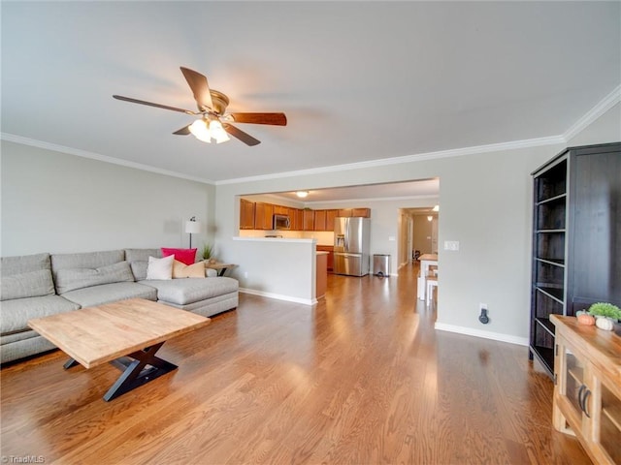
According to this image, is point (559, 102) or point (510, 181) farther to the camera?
point (510, 181)

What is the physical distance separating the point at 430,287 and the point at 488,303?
4.94 feet

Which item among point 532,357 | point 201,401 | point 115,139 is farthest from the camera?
point 115,139

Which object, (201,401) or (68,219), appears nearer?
(201,401)

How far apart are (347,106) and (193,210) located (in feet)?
13.3

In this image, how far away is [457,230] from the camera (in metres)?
3.08

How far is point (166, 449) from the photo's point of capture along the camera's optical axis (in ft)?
4.58

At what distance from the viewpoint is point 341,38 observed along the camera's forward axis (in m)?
1.35

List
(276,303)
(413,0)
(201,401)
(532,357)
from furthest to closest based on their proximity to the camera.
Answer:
(276,303)
(532,357)
(201,401)
(413,0)

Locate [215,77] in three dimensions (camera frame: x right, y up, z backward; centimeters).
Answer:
(-67, 109, -171)

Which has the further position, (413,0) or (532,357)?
(532,357)

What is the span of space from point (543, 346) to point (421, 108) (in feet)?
8.39

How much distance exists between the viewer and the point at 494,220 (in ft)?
9.49

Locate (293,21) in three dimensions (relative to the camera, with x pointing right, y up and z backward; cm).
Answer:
(-9, 109, -125)

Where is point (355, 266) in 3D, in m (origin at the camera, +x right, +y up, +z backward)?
(1.30, -0.99, -6.97)

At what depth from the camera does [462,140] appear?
2.77m

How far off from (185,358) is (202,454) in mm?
1167

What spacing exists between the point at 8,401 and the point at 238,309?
2376 millimetres

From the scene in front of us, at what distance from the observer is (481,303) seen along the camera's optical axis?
2.95 metres

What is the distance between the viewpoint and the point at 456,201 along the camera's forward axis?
3.09m

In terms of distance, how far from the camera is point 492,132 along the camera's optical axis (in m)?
2.54

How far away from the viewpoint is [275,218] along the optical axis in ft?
22.0

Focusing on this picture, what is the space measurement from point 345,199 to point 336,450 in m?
6.66
